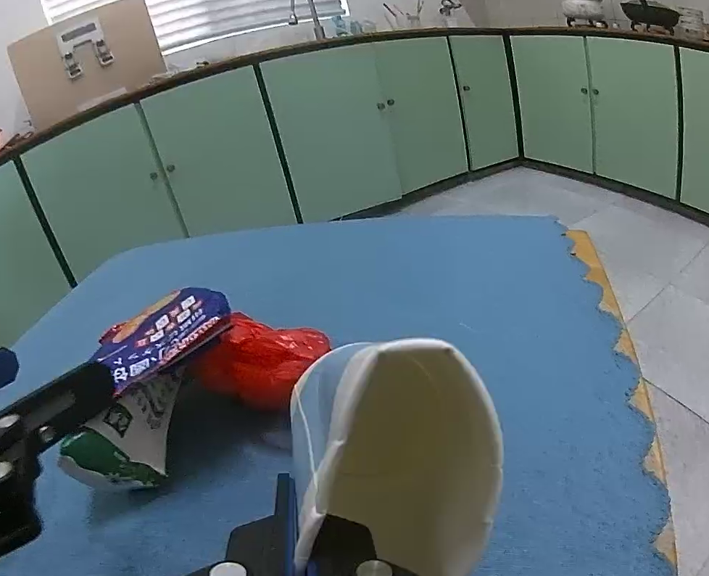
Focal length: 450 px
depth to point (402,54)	171.0 cm
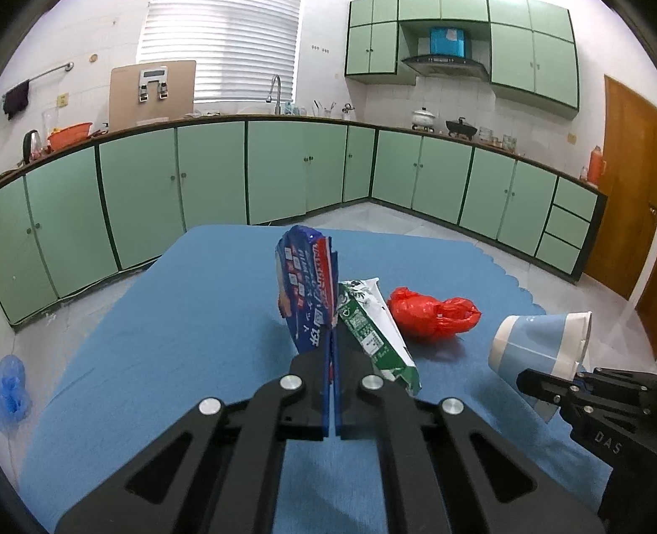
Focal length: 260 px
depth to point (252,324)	23.8 cm
